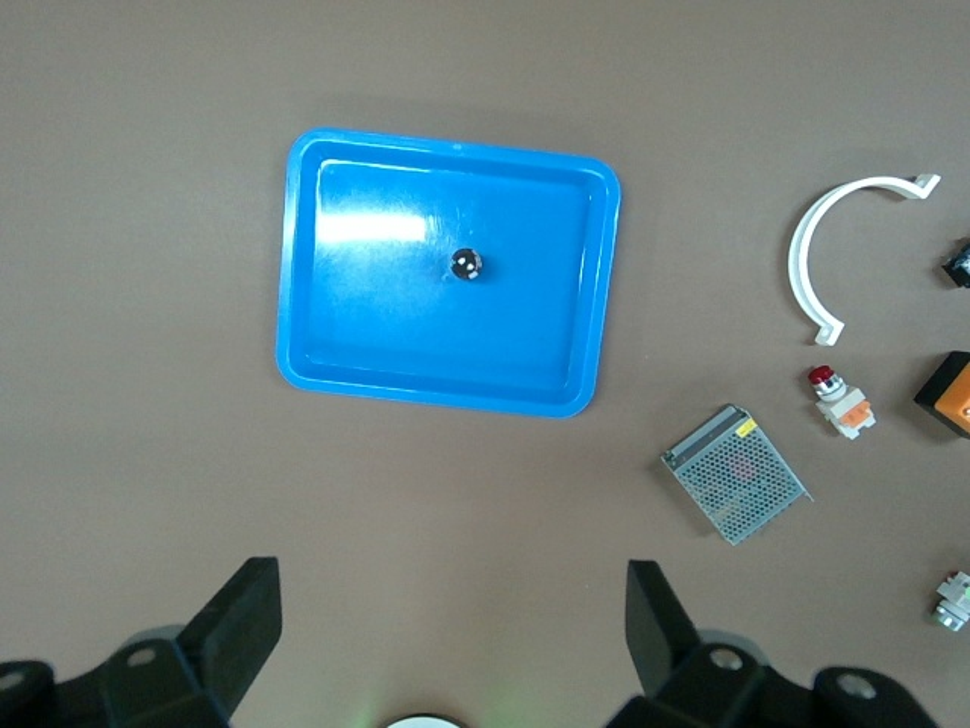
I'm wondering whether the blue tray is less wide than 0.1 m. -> No
